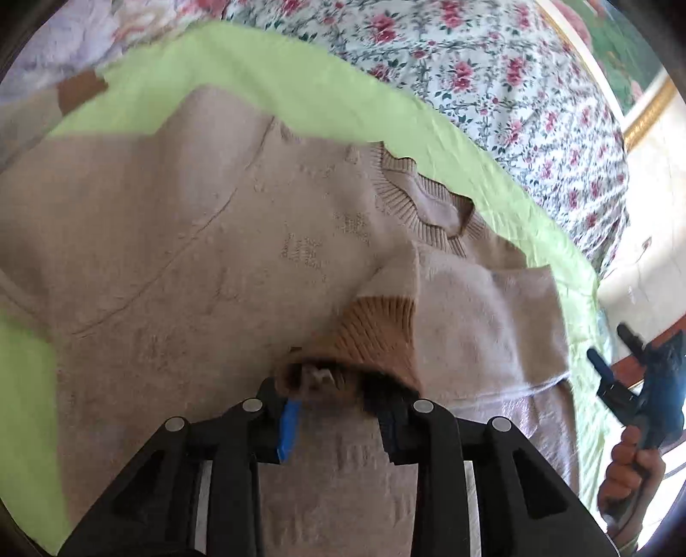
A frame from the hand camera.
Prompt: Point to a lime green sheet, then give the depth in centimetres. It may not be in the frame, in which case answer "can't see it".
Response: <275, 90>, 22 centimetres

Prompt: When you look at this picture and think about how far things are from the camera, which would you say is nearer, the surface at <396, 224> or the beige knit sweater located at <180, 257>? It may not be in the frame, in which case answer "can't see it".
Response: The beige knit sweater located at <180, 257>

